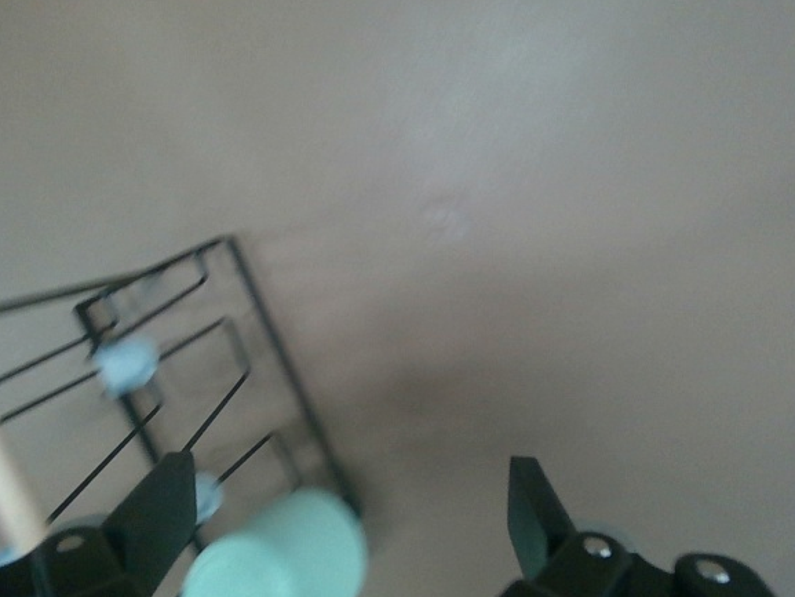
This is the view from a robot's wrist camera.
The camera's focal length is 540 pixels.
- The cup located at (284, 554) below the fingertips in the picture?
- Yes.
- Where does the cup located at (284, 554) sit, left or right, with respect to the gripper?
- Left.
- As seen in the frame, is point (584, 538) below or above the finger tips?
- Below.
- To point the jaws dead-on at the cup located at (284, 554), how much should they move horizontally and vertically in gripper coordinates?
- 0.045 m to the left, then 0.103 m down.
